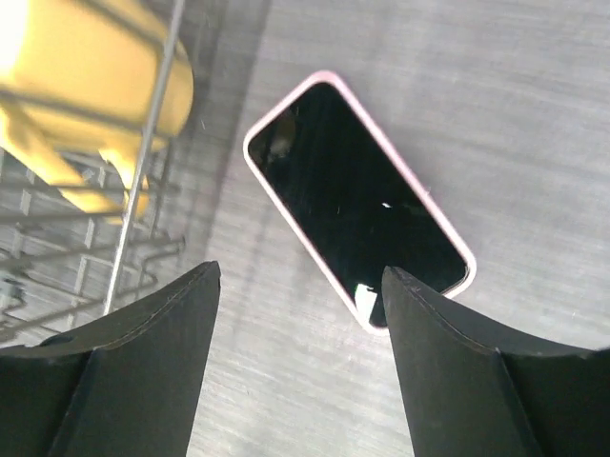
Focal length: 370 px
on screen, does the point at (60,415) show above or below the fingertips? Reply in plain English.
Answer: The point at (60,415) appears below the fingertips in the image.
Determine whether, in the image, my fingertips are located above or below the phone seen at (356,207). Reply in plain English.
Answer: The fingertips appear below the phone seen at (356,207) in the image.
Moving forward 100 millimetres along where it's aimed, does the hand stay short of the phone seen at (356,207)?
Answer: No.
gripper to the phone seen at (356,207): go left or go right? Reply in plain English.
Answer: Relative to the gripper, the phone seen at (356,207) is on the right.
